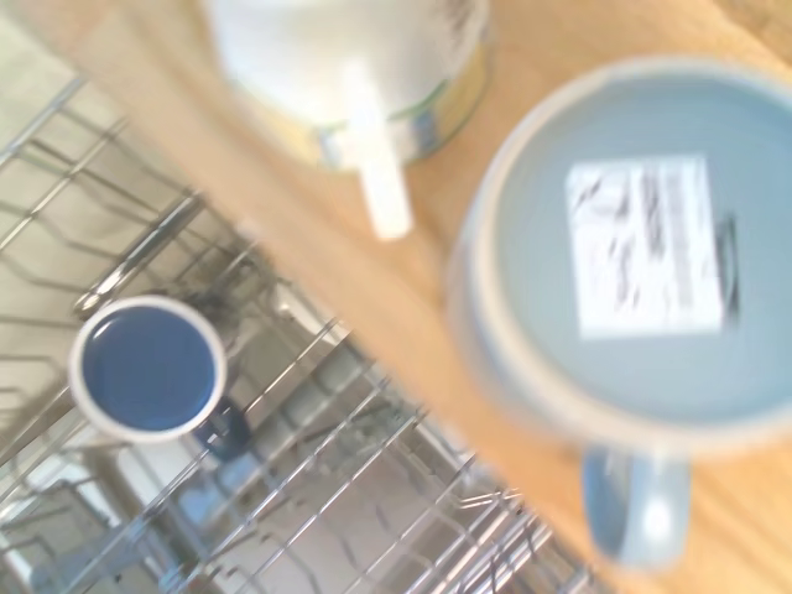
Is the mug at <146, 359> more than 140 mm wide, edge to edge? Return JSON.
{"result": false}
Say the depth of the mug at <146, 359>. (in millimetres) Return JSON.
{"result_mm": 425}
